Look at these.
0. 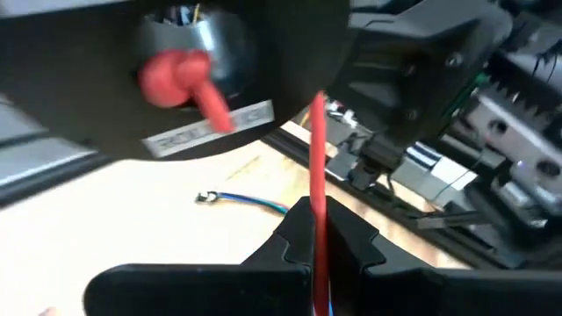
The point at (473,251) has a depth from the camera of 61.5 cm.
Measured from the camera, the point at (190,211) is 43.1 cm away.
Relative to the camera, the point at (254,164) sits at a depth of 59.3 cm.
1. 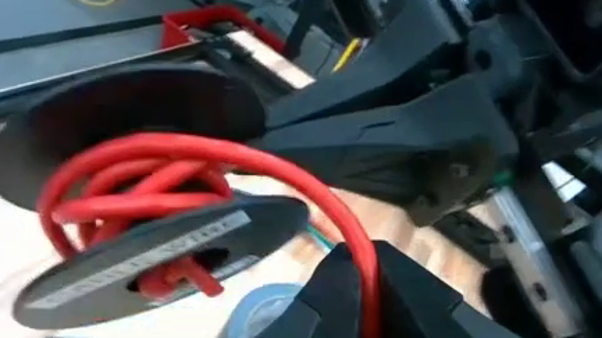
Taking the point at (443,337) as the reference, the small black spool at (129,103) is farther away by 4.3 cm.
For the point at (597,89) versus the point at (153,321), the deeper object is the point at (153,321).
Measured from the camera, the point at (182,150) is 9.8 cm away.
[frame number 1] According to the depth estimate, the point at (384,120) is 13.8 cm from the camera.
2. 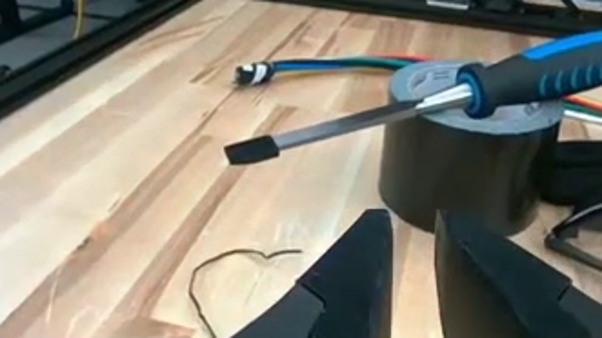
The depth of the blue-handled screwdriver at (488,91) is 31.8 cm.
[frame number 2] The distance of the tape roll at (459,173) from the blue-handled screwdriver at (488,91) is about 4.8 cm.
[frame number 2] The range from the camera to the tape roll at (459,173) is 32.7 cm.
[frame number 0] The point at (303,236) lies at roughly 7.1 cm from the camera.
